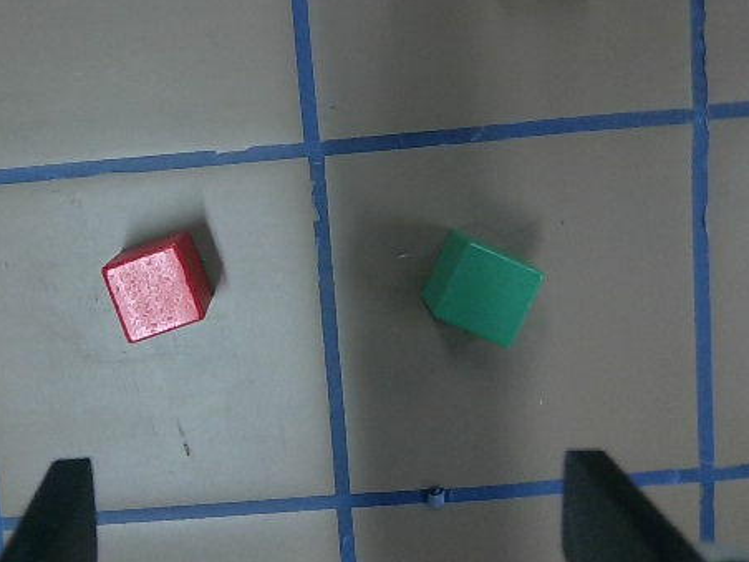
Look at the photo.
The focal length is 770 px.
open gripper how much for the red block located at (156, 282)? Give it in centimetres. 6.0 centimetres.
